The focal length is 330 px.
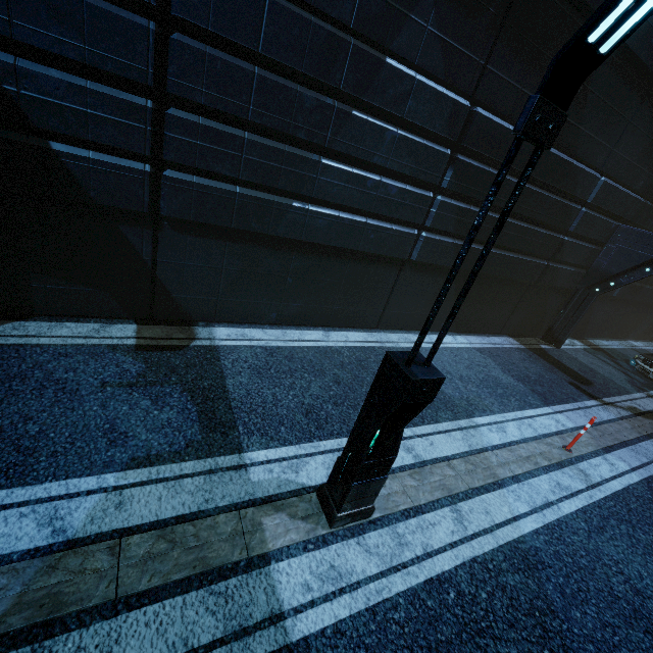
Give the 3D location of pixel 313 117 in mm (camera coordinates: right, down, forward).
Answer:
(-233, -3814, 5969)

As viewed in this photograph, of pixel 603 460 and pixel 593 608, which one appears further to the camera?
pixel 603 460

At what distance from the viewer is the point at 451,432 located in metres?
6.67

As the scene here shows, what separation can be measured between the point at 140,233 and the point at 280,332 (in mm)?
3632

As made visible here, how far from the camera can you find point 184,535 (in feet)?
12.0

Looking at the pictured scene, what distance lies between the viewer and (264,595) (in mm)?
3412

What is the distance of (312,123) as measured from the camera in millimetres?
6016

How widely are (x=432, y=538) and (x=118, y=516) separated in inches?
156

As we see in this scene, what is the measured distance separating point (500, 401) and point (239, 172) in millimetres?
8007

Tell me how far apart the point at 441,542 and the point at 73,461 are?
4.90 metres

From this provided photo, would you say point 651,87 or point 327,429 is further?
point 651,87

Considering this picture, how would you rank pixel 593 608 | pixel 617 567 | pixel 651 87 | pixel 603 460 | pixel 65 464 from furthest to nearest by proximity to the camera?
pixel 651 87 > pixel 603 460 > pixel 617 567 > pixel 593 608 > pixel 65 464

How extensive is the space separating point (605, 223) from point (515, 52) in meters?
7.44

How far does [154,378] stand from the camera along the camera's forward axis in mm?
5613

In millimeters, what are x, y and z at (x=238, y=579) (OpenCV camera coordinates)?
(-945, 2702, 3494)

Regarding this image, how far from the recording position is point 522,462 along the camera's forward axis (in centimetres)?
644

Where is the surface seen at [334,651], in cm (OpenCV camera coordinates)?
(7, 317, 318)

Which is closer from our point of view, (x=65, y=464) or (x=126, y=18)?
(x=65, y=464)

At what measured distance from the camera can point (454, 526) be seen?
477cm

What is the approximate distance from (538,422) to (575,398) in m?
2.96

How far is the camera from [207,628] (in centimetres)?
307

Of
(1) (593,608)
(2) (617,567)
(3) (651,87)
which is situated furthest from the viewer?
(3) (651,87)

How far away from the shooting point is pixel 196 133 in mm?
5398
